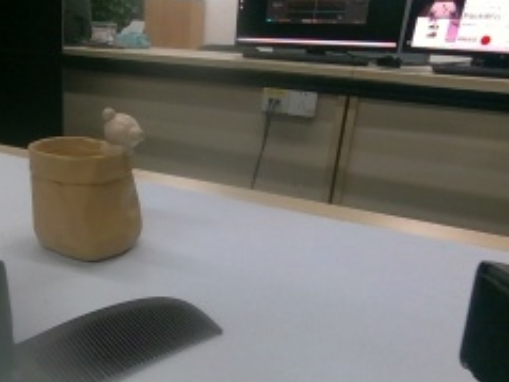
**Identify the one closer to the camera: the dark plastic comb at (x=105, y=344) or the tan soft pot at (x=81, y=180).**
the dark plastic comb

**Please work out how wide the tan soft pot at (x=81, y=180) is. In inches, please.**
roughly 3.1 in

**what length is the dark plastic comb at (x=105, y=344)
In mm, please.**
roughly 104 mm

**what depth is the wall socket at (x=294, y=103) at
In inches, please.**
roughly 57.2 in

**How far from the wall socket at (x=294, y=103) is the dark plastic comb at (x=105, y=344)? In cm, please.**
roughly 135.4 cm

